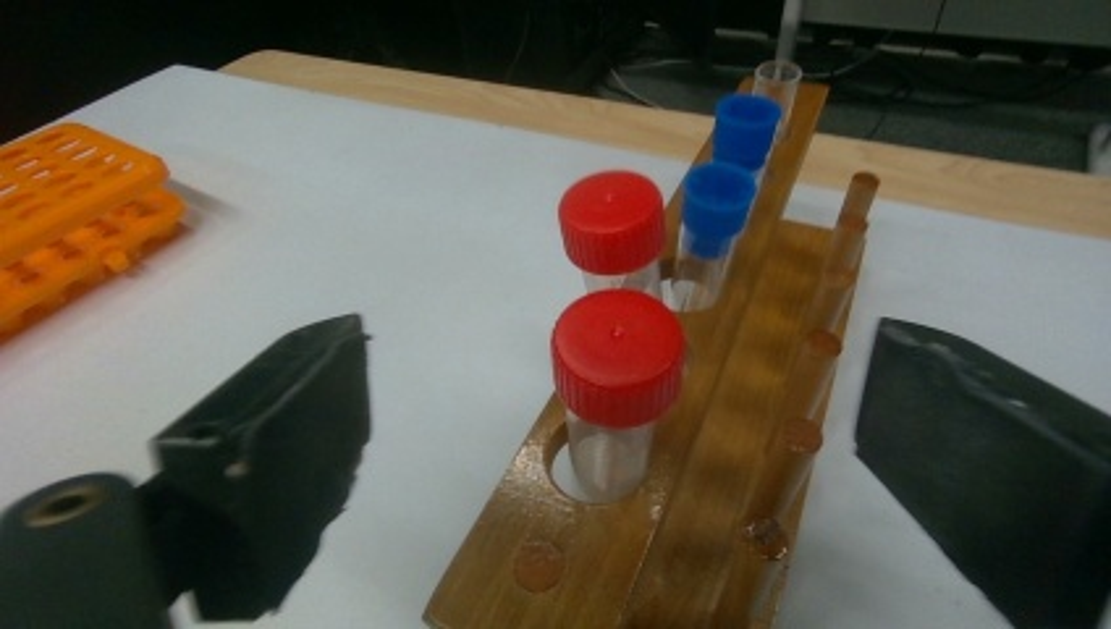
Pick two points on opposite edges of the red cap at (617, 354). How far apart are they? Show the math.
True size ≈ 2.1 cm
Endpoints: (617, 292), (617, 425)
Size in pixels = 425 - 292 = 133 px
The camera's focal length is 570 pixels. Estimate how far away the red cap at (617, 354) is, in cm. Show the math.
Depth = focal length · true size / size in pixels = 570 · 2.1 / 133 = 9.0 cm
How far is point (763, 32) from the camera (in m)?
1.915
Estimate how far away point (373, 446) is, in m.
0.234
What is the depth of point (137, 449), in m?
0.244
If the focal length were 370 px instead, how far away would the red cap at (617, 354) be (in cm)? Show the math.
Depth = focal length · true size / size in pixels = 370 · 2.1 / 133 = 5.8 cm
